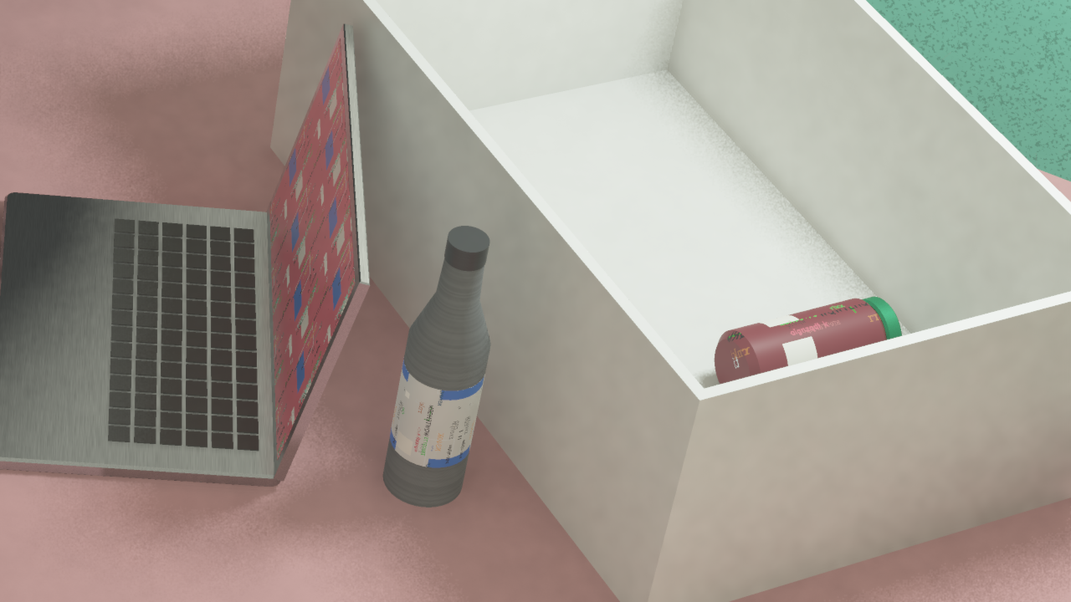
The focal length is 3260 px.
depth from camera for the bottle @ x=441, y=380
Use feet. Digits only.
7.7
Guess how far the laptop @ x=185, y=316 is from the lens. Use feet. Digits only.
8.3
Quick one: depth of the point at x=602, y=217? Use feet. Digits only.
8.9
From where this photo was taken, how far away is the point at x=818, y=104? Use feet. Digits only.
8.9
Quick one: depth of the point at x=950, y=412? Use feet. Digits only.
7.8
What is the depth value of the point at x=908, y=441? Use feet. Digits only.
7.8
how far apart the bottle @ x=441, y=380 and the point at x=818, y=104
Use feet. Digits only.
1.7
